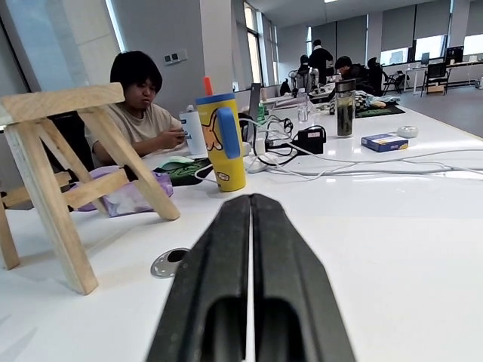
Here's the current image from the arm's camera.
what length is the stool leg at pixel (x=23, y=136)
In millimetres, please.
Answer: About 204 mm
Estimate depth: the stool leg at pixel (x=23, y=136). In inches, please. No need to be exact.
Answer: About 9 in
